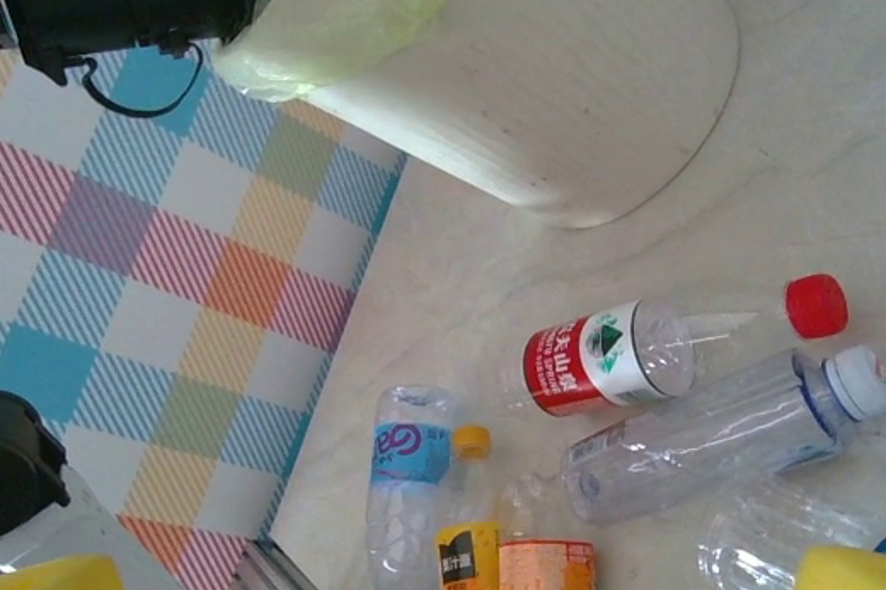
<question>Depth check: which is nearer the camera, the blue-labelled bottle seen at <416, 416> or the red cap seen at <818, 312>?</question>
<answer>The red cap</answer>
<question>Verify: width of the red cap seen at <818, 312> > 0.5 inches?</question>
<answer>Yes</answer>
